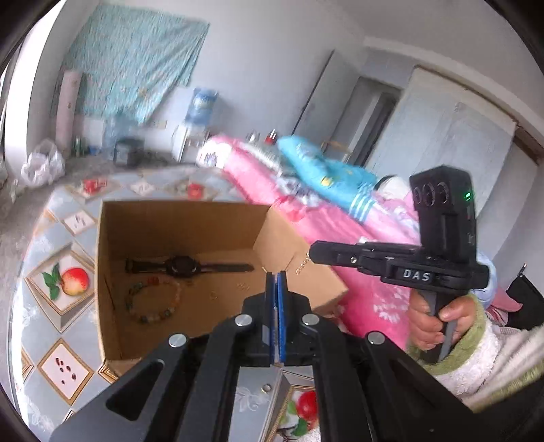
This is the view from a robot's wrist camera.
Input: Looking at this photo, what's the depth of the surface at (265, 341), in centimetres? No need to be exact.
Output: Its depth is about 7 cm.
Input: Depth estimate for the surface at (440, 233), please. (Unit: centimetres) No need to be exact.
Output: It's roughly 14 cm from the lens.
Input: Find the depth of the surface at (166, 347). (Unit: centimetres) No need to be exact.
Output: The depth is 6 cm.
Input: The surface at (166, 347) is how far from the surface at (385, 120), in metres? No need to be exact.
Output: About 3.31 m, straight-line.
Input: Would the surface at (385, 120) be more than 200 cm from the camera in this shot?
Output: Yep
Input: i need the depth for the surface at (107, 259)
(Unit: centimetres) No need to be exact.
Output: 23 cm from the camera.
